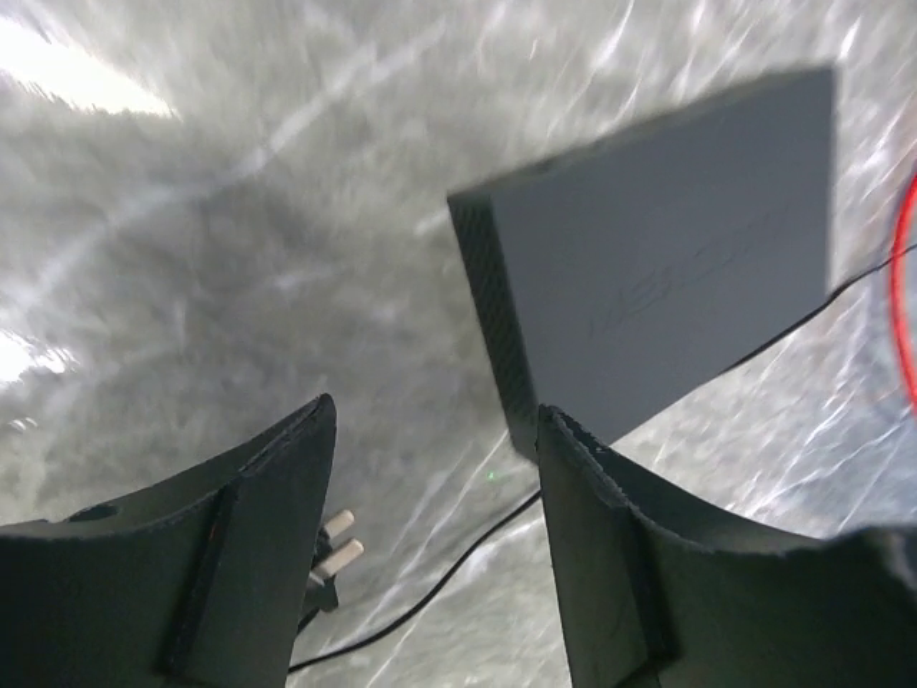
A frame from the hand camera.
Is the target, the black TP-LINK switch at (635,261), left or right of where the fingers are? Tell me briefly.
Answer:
To line up with the black TP-LINK switch at (635,261), the gripper must shift right.
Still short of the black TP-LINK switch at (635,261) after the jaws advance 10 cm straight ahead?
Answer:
No
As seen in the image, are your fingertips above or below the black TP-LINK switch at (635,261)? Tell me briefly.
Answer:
In the image, the fingertips are below the black TP-LINK switch at (635,261).
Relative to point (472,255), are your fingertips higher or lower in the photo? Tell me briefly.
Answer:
The fingertips are lower in the photo.
